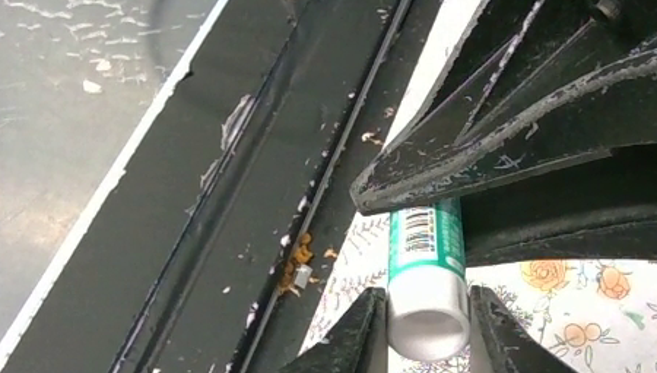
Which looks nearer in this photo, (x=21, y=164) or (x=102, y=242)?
(x=102, y=242)

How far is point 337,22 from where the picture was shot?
18.38 inches

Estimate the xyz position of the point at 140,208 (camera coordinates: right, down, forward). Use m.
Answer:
(-0.111, 0.014, 0.406)

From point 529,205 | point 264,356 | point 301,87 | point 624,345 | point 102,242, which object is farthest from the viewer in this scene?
point 301,87

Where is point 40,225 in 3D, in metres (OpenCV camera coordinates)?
(-0.171, 0.025, 0.412)

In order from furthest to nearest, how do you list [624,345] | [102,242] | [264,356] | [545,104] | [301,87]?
1. [301,87]
2. [102,242]
3. [264,356]
4. [624,345]
5. [545,104]

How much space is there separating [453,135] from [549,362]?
7.4 centimetres

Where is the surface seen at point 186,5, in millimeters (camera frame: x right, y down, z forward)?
(-103, -134, 501)

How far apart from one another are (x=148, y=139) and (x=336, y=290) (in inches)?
6.57

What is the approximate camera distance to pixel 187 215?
1.302 feet

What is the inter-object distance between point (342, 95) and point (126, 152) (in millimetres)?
143

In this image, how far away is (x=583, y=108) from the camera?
0.12 meters

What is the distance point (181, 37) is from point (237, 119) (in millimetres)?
93

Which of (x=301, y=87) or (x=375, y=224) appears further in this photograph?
(x=301, y=87)

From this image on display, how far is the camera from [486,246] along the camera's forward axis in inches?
6.28

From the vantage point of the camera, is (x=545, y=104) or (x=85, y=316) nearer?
(x=545, y=104)

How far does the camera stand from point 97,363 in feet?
1.17

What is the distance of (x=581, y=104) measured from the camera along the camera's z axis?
0.11 meters

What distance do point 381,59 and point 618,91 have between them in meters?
0.35

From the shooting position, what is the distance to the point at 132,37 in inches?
19.30

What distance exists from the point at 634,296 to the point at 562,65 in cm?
23.3

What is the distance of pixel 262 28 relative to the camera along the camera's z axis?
0.47 metres

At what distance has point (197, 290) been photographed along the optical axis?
372mm
